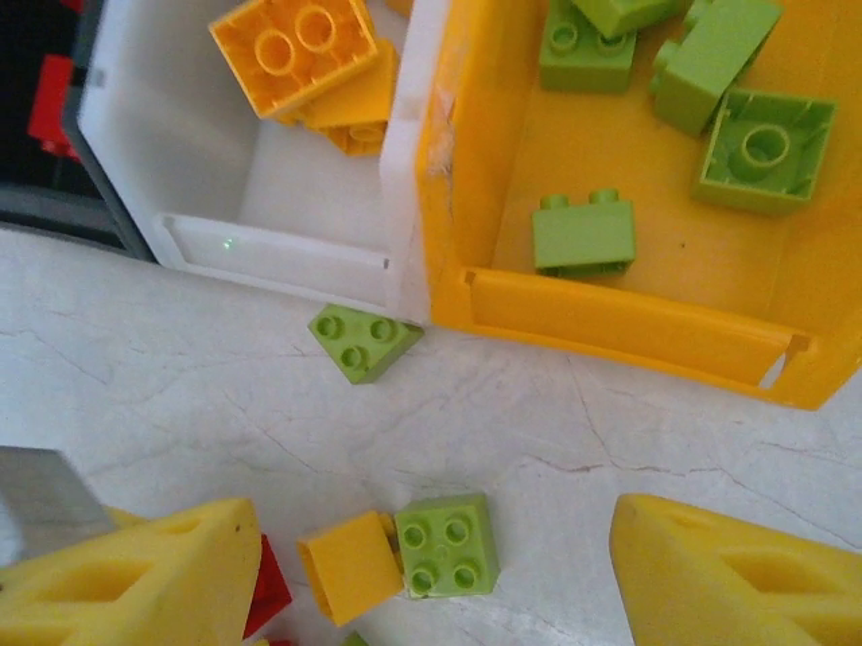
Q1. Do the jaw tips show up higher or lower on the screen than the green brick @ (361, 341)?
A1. Lower

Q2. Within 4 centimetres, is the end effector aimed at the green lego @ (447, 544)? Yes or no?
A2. No

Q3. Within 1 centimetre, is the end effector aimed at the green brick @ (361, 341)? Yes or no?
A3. No

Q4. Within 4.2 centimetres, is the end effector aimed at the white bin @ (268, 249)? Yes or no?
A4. No

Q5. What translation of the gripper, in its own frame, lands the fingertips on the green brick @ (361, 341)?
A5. Left 26 millimetres; down 24 millimetres; forward 113 millimetres

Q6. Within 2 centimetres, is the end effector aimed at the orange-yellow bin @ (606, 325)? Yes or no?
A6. No

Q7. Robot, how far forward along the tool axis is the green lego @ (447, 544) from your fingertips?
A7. 69 millimetres

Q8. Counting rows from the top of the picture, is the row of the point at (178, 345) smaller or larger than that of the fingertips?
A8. Smaller

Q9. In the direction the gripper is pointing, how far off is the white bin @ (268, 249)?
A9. 117 millimetres

